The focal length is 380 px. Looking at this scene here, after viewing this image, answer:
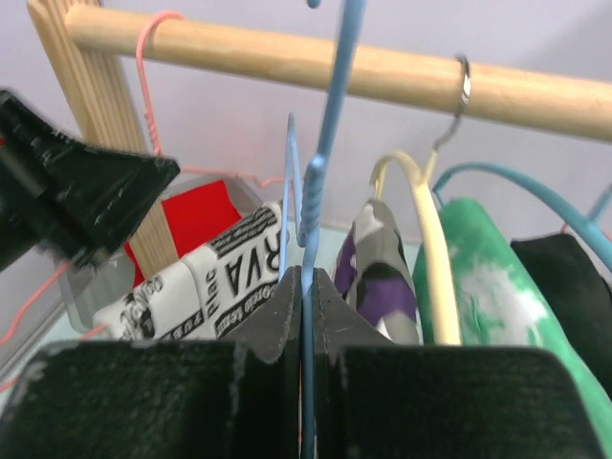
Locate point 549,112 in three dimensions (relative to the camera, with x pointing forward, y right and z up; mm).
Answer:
(183, 122, 57)

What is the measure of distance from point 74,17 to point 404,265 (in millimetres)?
316

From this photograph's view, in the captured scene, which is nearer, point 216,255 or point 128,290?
point 216,255

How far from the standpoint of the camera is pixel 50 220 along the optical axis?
19.0 centimetres

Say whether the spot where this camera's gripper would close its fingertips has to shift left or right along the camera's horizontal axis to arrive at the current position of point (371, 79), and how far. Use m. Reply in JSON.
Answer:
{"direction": "right", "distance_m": 0.038}

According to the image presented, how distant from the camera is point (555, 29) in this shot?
56.0cm

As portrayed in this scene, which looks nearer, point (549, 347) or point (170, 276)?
point (549, 347)

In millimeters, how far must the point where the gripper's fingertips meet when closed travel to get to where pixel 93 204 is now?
138

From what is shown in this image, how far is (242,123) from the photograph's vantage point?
825 millimetres

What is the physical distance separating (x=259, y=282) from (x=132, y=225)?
233 millimetres

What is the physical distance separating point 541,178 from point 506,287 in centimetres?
54.5

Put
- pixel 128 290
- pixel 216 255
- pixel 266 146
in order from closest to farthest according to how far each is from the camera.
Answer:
1. pixel 216 255
2. pixel 128 290
3. pixel 266 146

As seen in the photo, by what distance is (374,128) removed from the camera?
0.75m

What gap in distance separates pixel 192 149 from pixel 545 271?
78.5 centimetres

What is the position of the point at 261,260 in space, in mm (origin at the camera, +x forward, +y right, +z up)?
(450, -53, -41)

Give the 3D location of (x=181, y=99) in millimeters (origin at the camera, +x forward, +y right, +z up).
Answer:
(830, -275, 280)

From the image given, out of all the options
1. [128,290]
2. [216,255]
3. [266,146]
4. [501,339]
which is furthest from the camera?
[266,146]

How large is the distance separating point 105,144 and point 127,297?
0.412ft

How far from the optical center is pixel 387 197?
0.84 m

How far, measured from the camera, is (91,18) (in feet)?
0.79

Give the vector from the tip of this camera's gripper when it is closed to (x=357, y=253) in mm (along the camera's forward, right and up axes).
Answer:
(238, 55, -12)

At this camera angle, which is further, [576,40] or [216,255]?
[576,40]

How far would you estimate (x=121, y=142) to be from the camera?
31.7 cm

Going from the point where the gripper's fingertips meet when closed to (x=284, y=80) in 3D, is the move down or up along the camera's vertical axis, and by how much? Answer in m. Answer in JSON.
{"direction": "up", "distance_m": 0.103}

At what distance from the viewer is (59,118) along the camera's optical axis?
2.356 feet

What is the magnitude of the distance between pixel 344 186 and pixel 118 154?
667 mm

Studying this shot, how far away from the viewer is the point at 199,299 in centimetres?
36.7
